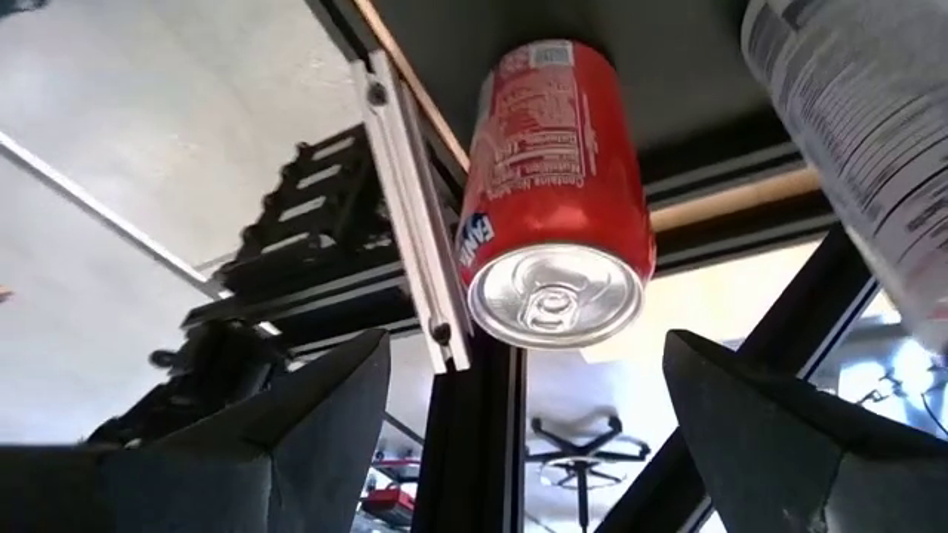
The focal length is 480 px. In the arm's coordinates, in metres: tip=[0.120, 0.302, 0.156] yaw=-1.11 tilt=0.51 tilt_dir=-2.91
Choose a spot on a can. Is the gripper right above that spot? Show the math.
Can: at (554, 230)
Spot straight below the gripper: (539, 207)
Gap right in the picture: about 0.005 m
Gap up in the picture: about -0.003 m
Picture right, in the arm's axes = (cos(yaw), sin(yaw)) = (cos(-1.11), sin(-1.11)) = (0.445, -0.896)
Picture up, in the arm's axes = (-sin(yaw), cos(yaw)) = (0.896, 0.445)
Move = gap right * picture right + gap up * picture up = 0.005 * (0.445, -0.896) + (-0.003) * (0.896, 0.445) = (0.000, -0.006) m
New position = tip + move = (0.120, 0.302) + (0.000, -0.006) = (0.120, 0.296) m
Length of the move = sqrt(0.000^2 + (-0.006)^2) = 0.006 m
Lined up (within 0.02 m)? 0.006 < 0.02, so yes
